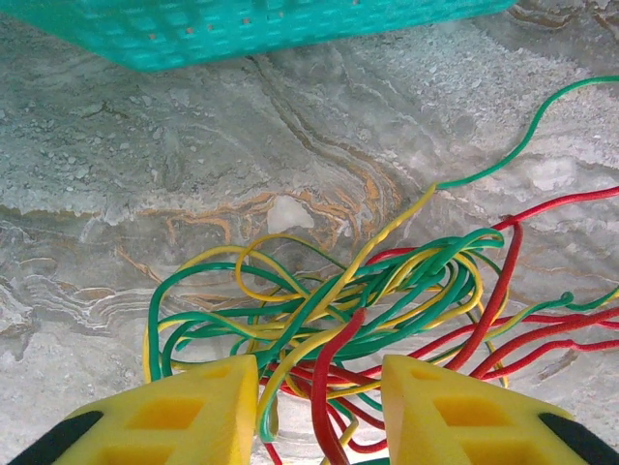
[request] How much space is there between your fingertips and the teal basket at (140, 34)?
(A) 5 cm
(B) 8 cm
(C) 12 cm
[reply] (C) 12 cm
